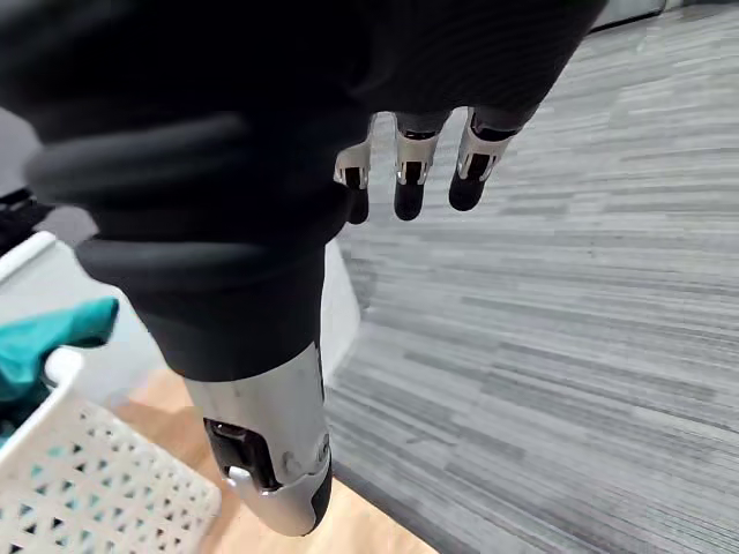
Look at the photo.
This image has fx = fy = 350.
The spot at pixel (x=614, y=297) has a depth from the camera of 75.3 cm.
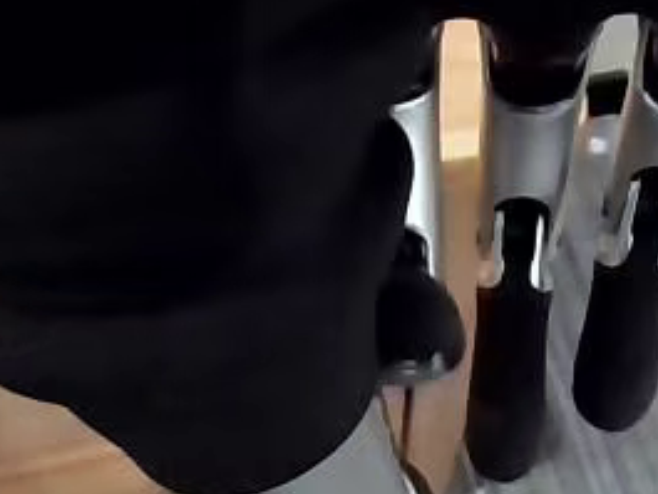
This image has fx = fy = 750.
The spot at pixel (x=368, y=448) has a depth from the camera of 11.3 cm.
